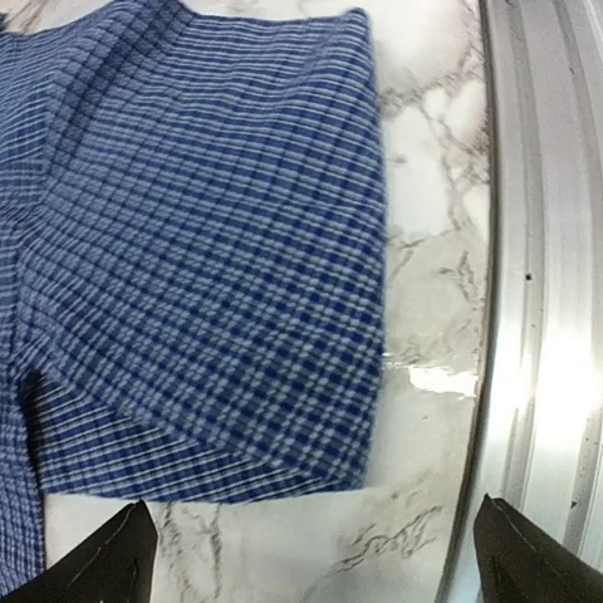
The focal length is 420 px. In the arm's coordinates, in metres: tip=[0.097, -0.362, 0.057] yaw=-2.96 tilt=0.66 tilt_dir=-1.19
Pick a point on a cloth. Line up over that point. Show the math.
Cloth: at (142, 182)
Going straight down, the gripper lands at: (334, 494)
Error right in the picture ≈ -0.078 m
Error up in the picture ≈ 0.122 m
Picture right, in the arm's axes = (cos(yaw), sin(yaw)) = (cos(-2.96), sin(-2.96)) = (-0.984, -0.181)
Picture up, in the arm's axes = (-sin(yaw), cos(yaw)) = (0.181, -0.984)
Move = error right × picture right + error up × picture up = -0.078 × (-0.984, -0.181) + 0.122 × (0.181, -0.984) = (0.099, -0.106) m
New position = tip + move = (0.097, -0.362) + (0.099, -0.106) = (0.196, -0.468) m
Distance to move = √(0.099² + (-0.106)²) = 0.145 m
Already lined up (within 0.02 m)? 0.145 ≥ 0.02, so no
